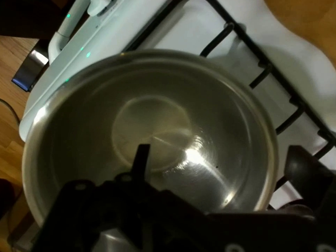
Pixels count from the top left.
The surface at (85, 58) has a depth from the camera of 276 millimetres.
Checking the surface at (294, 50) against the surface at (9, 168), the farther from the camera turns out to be the surface at (9, 168).
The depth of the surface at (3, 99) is 1200 millimetres.
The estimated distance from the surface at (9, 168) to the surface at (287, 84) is 1420 millimetres.
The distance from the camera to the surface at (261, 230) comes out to 87 millimetres.
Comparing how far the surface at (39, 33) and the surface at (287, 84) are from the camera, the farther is the surface at (39, 33).
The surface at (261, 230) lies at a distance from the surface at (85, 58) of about 249 millimetres.
